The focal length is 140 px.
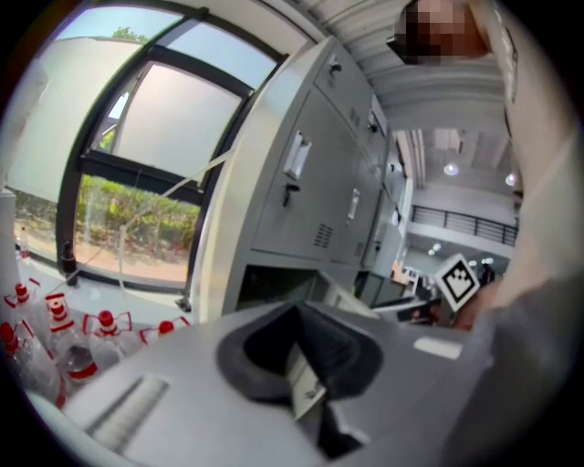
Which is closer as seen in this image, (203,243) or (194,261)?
(203,243)

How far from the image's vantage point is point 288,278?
20.38 inches

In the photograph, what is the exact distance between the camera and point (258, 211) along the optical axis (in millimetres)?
243

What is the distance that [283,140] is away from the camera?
0.784ft

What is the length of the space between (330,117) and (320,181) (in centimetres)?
19.7

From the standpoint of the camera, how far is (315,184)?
1.054ft

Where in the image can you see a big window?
[137,147]

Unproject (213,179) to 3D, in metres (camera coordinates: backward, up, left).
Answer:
(-0.690, 0.318, 0.458)

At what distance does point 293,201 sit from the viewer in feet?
0.948

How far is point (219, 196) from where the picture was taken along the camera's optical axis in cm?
49.5

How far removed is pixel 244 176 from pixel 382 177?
0.692 m

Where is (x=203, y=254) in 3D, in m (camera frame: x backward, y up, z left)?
(-0.484, -0.081, 0.357)

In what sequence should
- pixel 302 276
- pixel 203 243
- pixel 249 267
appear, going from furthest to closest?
pixel 249 267 → pixel 203 243 → pixel 302 276

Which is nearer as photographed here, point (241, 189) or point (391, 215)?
point (241, 189)

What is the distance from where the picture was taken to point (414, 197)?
4.904 metres

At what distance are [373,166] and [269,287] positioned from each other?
71.6 cm

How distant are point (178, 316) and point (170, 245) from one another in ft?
1.402

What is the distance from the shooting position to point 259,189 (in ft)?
0.770
